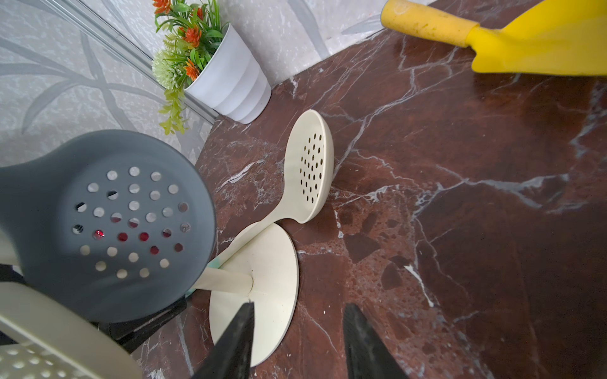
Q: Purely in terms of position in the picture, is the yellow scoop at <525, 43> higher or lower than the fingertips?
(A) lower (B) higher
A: B
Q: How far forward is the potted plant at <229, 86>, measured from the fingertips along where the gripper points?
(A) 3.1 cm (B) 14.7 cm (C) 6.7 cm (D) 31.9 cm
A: D
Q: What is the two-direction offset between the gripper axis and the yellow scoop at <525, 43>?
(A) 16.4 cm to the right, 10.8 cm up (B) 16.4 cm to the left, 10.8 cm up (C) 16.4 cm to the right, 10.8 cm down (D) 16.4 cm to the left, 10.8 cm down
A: A
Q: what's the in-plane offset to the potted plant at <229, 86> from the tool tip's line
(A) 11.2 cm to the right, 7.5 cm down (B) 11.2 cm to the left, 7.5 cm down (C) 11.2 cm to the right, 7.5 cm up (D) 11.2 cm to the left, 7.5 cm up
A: D
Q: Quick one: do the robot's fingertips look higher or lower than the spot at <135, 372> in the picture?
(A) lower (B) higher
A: B
